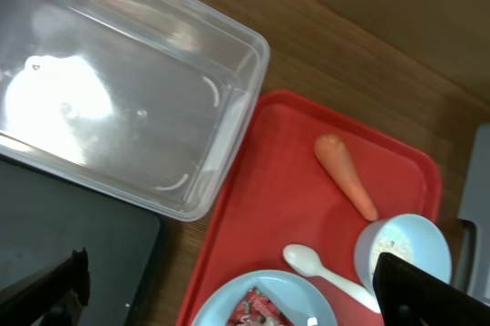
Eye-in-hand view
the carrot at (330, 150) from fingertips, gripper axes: right: 117 millimeters; down: 71 millimeters; forward: 258 millimeters
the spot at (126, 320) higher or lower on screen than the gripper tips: lower
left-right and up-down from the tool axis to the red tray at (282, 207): right: 61 millimeters; down: 140 millimeters
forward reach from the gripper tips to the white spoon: 199 millimeters
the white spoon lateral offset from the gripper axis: right: 83 millimeters
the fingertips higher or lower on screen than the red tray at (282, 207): lower
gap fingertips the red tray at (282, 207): 282 millimeters
